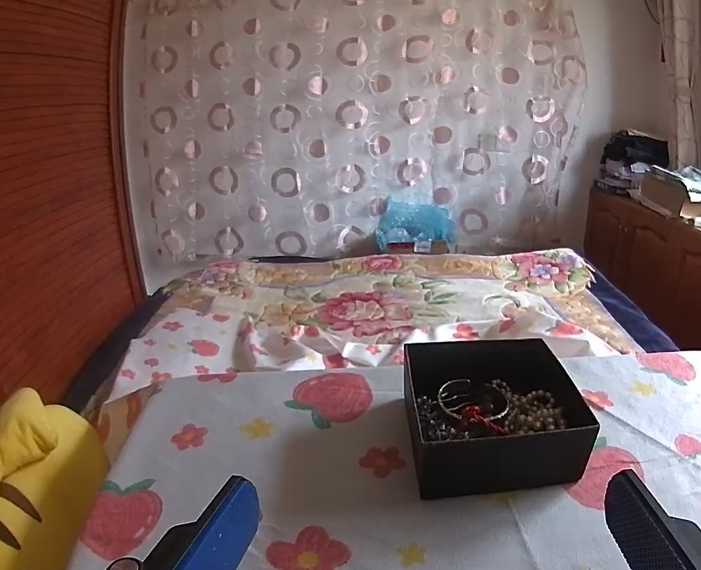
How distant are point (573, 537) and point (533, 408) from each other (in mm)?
122

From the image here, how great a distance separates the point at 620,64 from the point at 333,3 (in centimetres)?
152.4

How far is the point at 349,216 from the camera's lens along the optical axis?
2.179m

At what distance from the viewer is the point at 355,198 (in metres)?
2.150

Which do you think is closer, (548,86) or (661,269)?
(661,269)

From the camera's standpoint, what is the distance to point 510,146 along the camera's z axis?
2011mm

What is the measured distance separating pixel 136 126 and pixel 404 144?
1.394m

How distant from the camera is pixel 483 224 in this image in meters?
2.158

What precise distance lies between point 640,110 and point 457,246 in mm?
1346

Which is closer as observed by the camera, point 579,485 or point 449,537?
point 449,537

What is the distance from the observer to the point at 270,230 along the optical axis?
2.191 meters

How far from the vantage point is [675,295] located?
4.666ft

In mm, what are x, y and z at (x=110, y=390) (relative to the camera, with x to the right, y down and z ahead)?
(-498, 186, 766)

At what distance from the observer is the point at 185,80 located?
190.3 cm

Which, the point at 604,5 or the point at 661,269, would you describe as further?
the point at 604,5

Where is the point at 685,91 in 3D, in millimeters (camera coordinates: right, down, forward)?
(1555, -1066, 1517)

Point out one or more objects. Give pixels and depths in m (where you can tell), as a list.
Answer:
- silver bangle (457, 394)
- floral quilt (377, 300): 1.279 m
- black open-topped box (498, 415): 0.308 m
- yellow plush toy (10, 509)
- patterned curtain (350, 117): 2.005 m
- louvred wooden wardrobe (10, 158)

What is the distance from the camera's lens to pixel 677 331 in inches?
55.04
